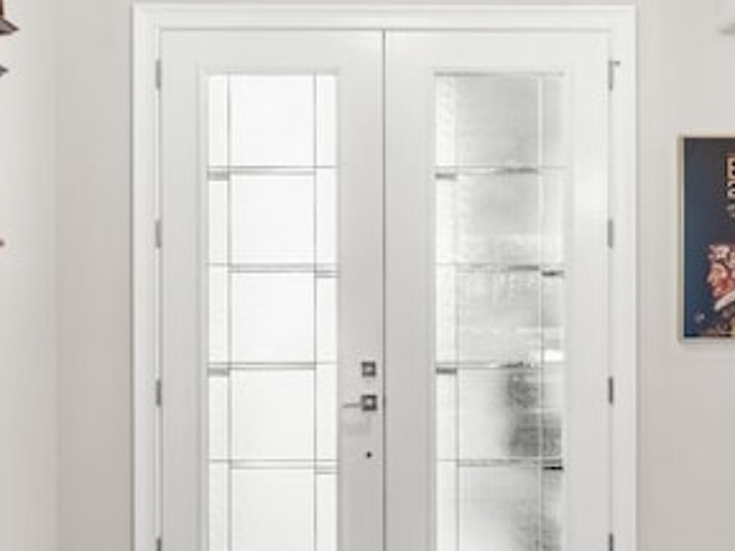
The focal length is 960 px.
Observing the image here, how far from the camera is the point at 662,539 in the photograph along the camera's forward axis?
147 inches

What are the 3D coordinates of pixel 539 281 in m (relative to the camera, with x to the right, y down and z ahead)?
(0.67, 0.03, 3.75)

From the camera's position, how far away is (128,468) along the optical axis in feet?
12.2

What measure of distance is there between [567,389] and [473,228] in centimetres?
73

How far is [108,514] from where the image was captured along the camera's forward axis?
3.73 metres

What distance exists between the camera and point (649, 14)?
375 cm

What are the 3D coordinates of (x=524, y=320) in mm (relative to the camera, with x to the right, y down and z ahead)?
(613, 174, 3747)

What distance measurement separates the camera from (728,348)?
3733 millimetres

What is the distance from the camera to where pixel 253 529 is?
3.72 metres

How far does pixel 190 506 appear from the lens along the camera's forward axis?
372 cm

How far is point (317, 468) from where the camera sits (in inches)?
146

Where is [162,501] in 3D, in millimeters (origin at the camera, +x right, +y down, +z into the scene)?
(-788, 868, 3721)

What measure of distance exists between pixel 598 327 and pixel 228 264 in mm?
1457

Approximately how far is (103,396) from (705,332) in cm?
234

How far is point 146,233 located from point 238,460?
942mm

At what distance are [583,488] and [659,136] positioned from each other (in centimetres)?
141

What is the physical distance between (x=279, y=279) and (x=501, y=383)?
954mm

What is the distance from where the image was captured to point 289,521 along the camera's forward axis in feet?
12.2
